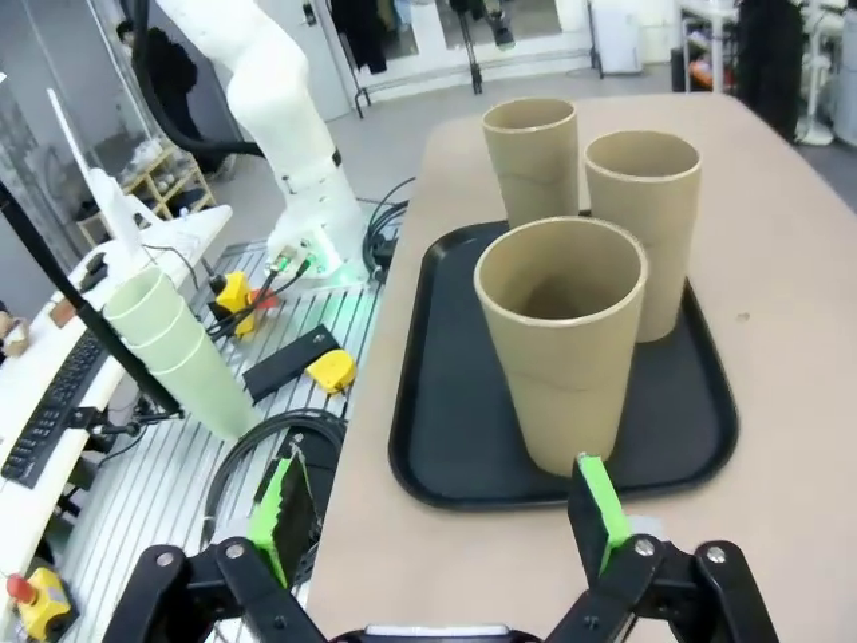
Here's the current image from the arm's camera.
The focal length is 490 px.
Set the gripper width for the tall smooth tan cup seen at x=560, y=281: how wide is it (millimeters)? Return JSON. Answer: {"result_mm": 73}
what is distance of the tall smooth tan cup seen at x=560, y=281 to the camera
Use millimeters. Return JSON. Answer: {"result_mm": 288}
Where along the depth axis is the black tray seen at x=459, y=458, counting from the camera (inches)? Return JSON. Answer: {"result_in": 13.8}
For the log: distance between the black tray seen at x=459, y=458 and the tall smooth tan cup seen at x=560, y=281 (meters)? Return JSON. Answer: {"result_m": 0.151}
